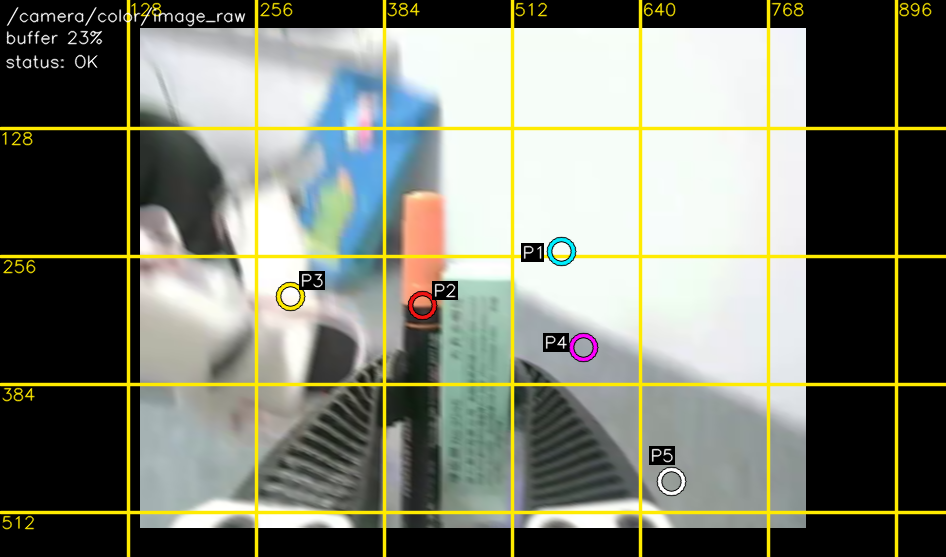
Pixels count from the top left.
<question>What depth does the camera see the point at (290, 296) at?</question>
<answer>180 millimeters</answer>
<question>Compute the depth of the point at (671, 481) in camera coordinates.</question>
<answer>387 millimeters</answer>
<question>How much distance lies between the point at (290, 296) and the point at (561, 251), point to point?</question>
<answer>441 millimeters</answer>
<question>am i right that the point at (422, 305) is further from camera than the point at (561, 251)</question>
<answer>no</answer>
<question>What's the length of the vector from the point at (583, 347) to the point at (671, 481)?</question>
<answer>163 millimeters</answer>
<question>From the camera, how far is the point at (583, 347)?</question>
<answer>516 millimeters</answer>
